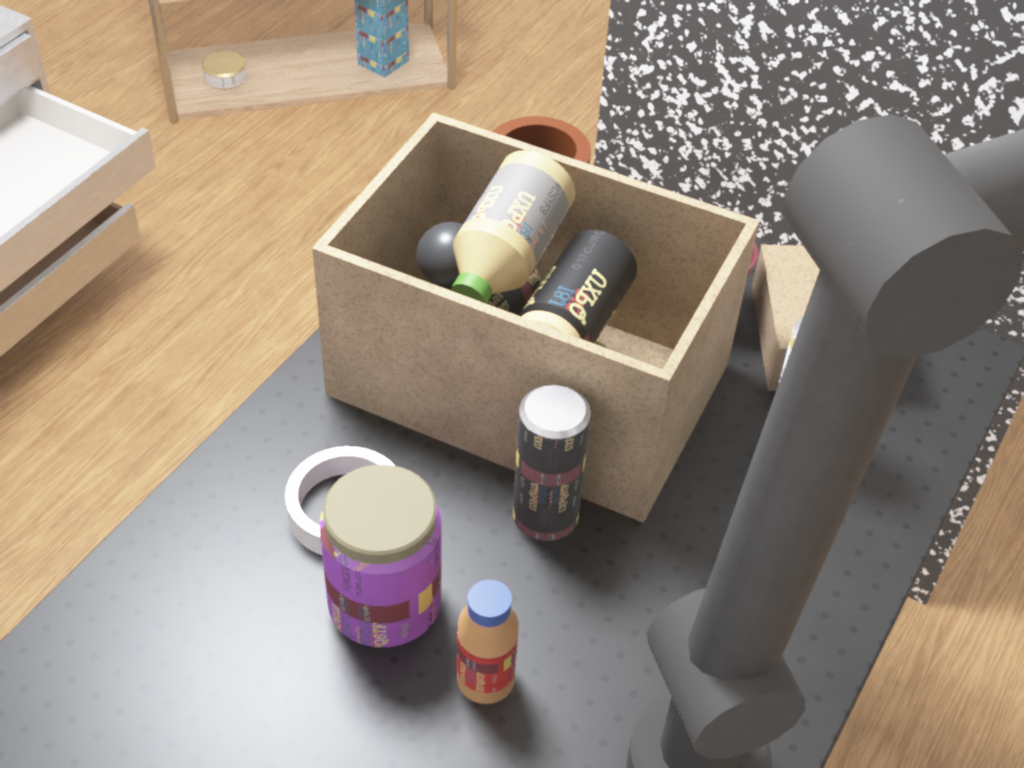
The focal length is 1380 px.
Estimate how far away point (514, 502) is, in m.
1.099
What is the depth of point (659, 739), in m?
0.953
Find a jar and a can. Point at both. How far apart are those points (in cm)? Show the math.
Jar: at (584, 286), depth ≈ 110.2 cm
Can: at (550, 461), depth ≈ 102.8 cm
Gap across the image ≈ 13.8 cm
Depth gap = 110.2 - 102.8 = 7.4 cm
Total distance = √(gap across the image² + depth gap²) = √(13.8² + 7.4²) = 15.7 cm
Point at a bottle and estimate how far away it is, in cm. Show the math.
Pixel: (511, 225)
Edge pixels: (474, 208), (544, 250)
Apparent size = √((544 - 474)² + (250 - 208)²) = 82 px
Actual size ≈ 6.5 cm
Depth = focal length × actual size / apparent size = 1380 × 6.5 / 82 = 109.4 cm
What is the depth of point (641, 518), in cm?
112.0
